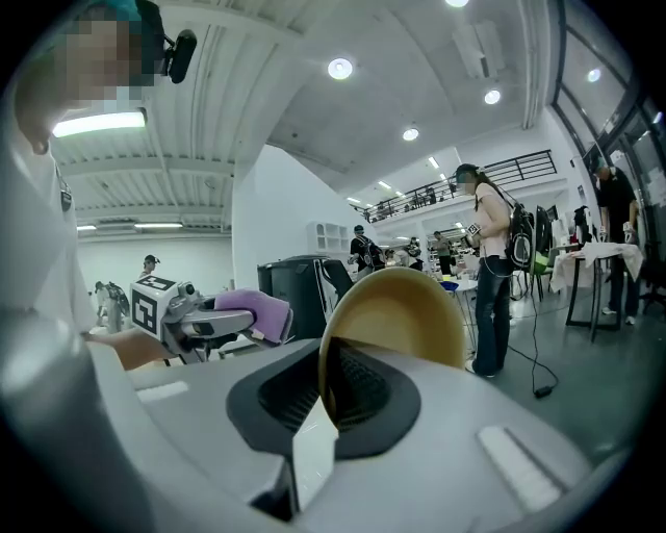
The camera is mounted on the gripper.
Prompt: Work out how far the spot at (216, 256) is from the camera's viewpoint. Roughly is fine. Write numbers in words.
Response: Four hundred centimetres

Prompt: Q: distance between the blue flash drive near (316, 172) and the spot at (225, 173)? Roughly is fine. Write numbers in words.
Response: No blue flash drive visible

